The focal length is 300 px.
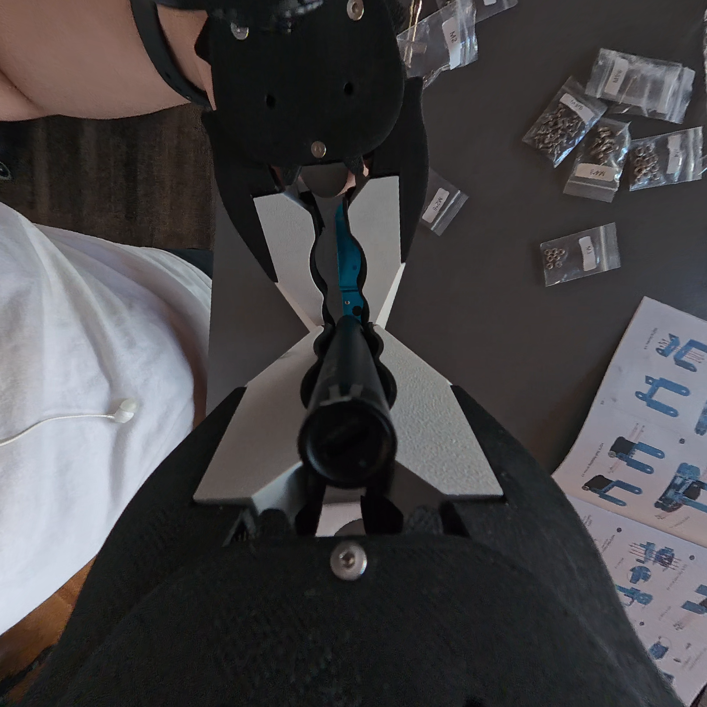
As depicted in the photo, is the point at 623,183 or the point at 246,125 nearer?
the point at 246,125

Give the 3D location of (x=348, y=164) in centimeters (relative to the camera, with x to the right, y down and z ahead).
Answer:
(-0.2, -8.1, 12.8)

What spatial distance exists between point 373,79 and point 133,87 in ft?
0.63

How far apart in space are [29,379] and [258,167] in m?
0.20

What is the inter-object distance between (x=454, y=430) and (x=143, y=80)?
11.13 inches

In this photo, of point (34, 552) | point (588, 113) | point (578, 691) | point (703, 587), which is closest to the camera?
point (578, 691)

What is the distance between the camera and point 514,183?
0.26 m

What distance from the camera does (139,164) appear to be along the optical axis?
1.25m

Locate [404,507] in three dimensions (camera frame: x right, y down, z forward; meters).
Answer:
(0.013, 0.038, 0.074)

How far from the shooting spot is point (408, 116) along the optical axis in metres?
0.12

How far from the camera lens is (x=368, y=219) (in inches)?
5.56

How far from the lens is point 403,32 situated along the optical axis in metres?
0.24

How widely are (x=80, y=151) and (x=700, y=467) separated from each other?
202.2 cm

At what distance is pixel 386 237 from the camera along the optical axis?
0.479 feet

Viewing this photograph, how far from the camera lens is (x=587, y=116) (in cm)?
24.8

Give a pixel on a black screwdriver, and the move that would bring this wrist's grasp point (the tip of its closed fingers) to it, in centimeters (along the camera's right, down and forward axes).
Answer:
[346,382], offset (0.0, 2.0, -8.0)

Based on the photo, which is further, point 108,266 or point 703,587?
point 703,587

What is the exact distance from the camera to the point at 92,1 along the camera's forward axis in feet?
0.54
